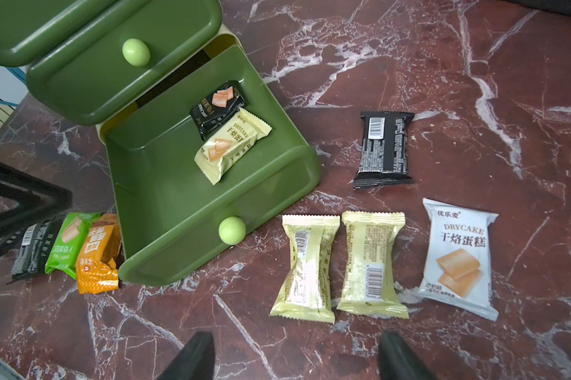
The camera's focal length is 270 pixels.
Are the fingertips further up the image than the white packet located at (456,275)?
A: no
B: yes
A
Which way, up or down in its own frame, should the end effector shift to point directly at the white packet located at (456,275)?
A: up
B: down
B
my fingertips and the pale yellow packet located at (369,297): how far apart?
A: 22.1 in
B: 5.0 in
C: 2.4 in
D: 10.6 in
B
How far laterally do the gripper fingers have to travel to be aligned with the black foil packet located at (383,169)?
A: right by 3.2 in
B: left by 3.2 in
A
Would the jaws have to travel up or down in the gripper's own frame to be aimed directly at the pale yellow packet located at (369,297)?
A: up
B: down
B
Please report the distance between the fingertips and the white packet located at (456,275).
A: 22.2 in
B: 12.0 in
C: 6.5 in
C
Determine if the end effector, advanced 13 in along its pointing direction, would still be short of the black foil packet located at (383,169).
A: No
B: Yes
A
